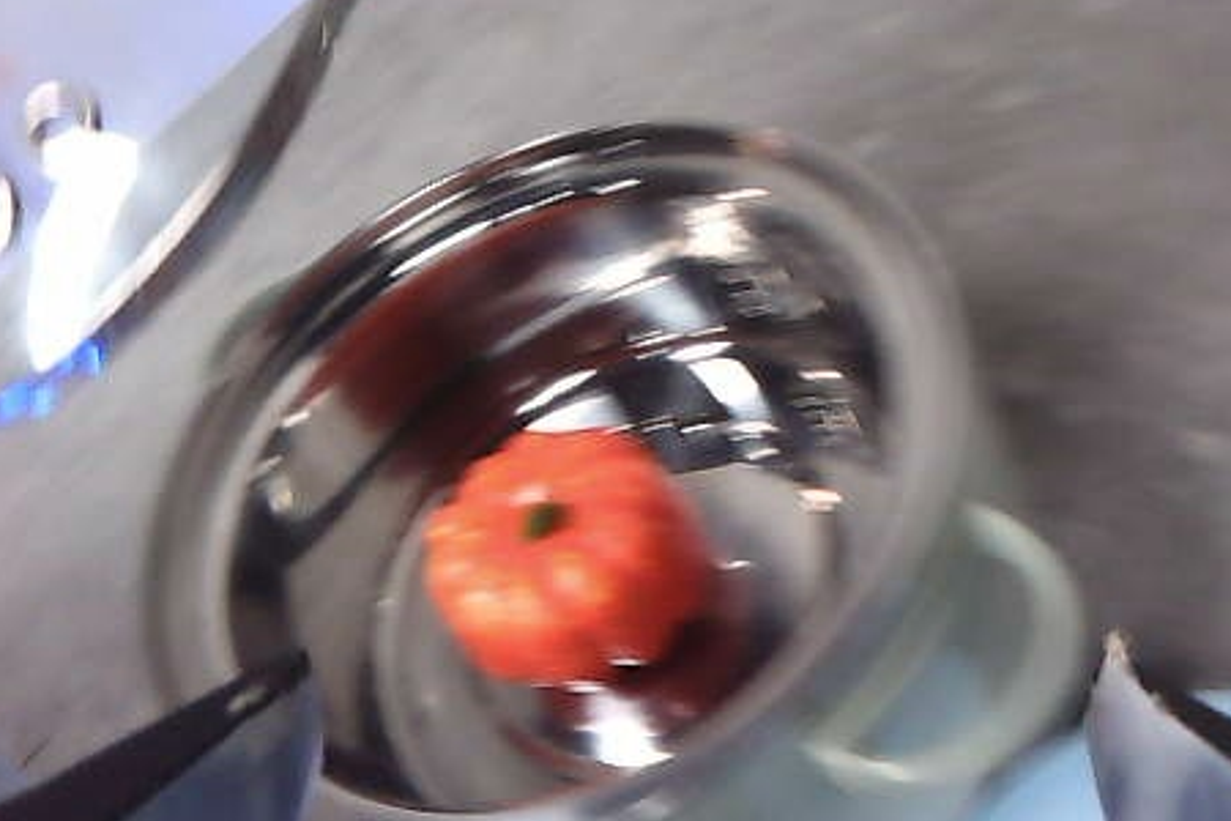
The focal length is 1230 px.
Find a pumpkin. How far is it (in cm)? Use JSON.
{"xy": [570, 565], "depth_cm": 34.2}
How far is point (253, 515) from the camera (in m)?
0.364
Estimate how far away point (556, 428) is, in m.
0.442
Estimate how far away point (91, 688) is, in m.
0.528
